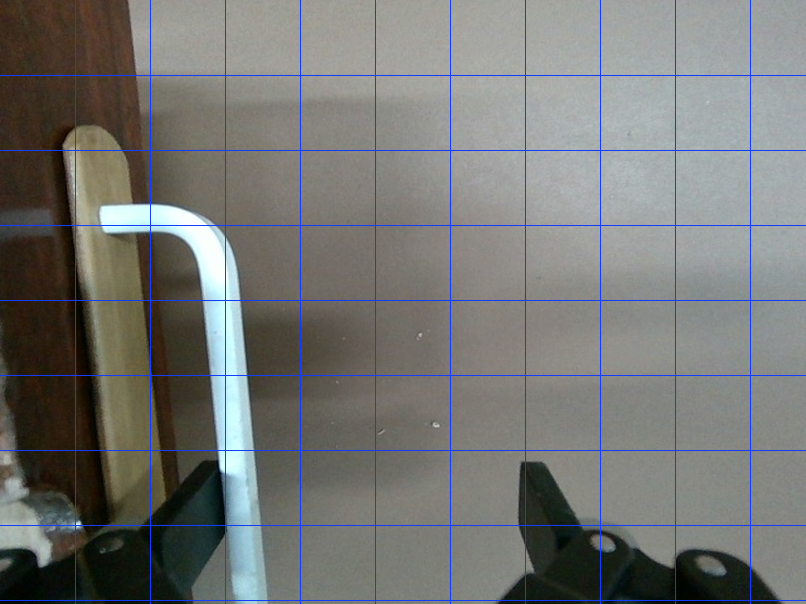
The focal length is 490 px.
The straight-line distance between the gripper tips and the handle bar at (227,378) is 6.7 centimetres.
